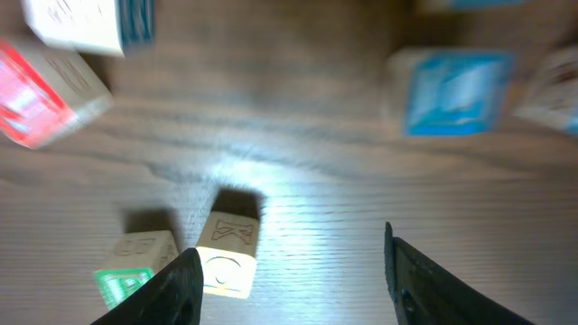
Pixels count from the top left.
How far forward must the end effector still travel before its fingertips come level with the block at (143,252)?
5.1 cm
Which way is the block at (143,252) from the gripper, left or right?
left
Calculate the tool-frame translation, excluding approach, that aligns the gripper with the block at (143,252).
7.8 cm left; 3.9 cm down
